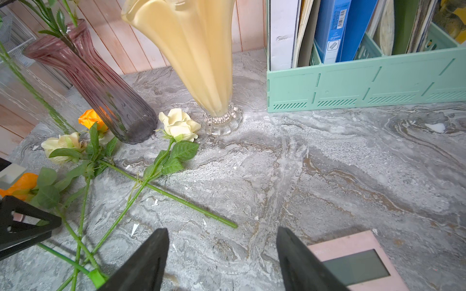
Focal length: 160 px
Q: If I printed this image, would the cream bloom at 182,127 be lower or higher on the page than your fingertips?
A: Higher.
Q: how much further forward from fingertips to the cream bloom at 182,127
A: Roughly 229 mm.
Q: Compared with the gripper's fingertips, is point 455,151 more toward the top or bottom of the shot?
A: Top.
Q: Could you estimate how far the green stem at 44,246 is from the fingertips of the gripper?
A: Roughly 399 mm.
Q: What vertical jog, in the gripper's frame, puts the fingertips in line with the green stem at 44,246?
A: 200 mm down.
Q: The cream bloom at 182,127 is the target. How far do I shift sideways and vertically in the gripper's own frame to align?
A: 82 mm left / 27 mm down.
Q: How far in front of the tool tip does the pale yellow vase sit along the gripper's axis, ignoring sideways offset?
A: Roughly 145 mm.
